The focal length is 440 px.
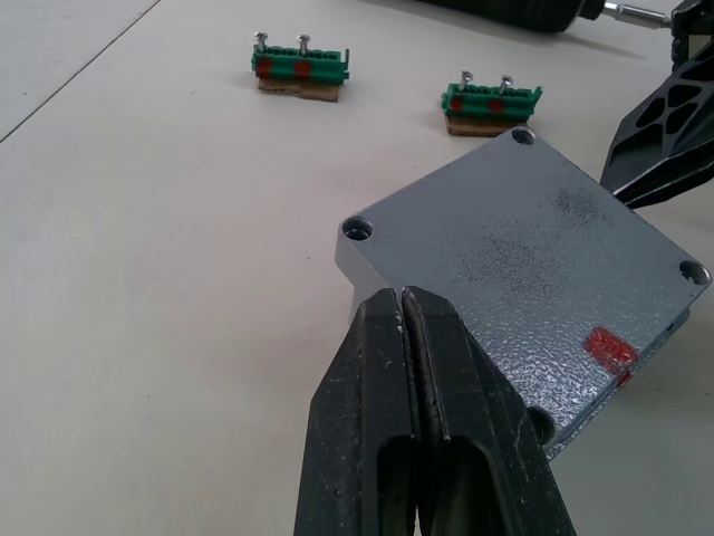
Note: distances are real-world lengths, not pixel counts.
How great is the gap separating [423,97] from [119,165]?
148mm

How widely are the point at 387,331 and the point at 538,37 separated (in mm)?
264

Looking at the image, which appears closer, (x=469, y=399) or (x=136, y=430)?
(x=469, y=399)

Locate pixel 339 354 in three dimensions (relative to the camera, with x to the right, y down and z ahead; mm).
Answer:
(-3, 16, 78)

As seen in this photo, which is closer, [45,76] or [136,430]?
[136,430]

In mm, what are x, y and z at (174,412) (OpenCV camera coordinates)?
(-53, 42, 127)

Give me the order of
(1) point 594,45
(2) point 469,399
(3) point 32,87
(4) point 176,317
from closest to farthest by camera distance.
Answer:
(2) point 469,399
(4) point 176,317
(3) point 32,87
(1) point 594,45

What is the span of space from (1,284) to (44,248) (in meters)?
0.017

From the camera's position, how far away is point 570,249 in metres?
0.118

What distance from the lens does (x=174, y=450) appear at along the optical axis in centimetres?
12.1

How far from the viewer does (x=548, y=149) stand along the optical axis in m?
0.135

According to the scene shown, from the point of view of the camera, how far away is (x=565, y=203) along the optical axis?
0.126m

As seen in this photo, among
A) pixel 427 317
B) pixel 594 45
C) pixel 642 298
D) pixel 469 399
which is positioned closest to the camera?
pixel 469 399

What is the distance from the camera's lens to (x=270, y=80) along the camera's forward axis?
217 millimetres

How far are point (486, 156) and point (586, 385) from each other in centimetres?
7.0

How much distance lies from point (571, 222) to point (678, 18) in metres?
0.088

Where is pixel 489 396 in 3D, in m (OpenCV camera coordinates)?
(0.019, 0.019, 0.064)

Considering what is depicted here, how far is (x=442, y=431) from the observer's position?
0.057 m

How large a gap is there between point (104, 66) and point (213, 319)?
156 millimetres

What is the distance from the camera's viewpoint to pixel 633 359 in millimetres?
103

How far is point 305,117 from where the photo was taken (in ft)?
0.686

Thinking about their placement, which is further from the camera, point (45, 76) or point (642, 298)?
point (45, 76)

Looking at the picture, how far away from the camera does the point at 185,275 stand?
0.501 feet
